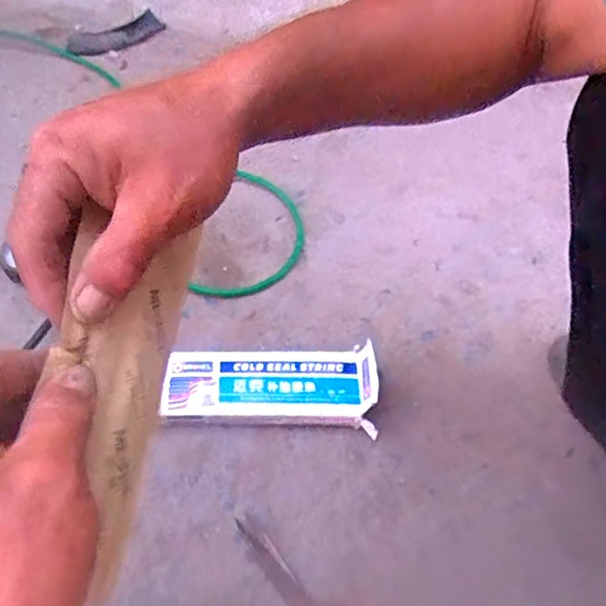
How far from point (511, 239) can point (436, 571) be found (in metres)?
0.42

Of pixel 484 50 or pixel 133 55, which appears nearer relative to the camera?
pixel 484 50

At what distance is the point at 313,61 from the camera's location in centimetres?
28.2

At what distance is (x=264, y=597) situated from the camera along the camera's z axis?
531 mm

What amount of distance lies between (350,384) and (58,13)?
886mm

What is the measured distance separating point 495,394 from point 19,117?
0.82 m

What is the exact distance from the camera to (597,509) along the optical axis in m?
0.59

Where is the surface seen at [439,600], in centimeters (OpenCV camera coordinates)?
(12.2, 27.0, 54.2)

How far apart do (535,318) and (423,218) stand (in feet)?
0.63

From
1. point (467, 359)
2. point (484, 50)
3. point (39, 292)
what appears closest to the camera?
point (39, 292)

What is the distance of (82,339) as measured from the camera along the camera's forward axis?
0.24 m

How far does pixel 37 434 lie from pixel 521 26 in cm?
33.3

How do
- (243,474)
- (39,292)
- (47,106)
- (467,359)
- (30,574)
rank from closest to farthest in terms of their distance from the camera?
(30,574)
(39,292)
(243,474)
(467,359)
(47,106)

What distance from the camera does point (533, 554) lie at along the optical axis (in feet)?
1.87

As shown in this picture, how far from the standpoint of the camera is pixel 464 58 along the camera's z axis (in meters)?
0.34

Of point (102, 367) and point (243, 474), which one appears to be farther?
point (243, 474)

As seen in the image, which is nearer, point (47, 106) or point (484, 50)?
point (484, 50)

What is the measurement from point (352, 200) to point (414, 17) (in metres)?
0.46

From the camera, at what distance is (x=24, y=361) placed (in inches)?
8.77

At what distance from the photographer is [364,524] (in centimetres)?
57.3

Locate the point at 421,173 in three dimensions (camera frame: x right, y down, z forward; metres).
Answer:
(0.163, -0.183, 0.812)

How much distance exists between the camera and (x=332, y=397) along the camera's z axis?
61.2 centimetres

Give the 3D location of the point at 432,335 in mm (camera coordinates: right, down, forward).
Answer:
(150, 38, 689)
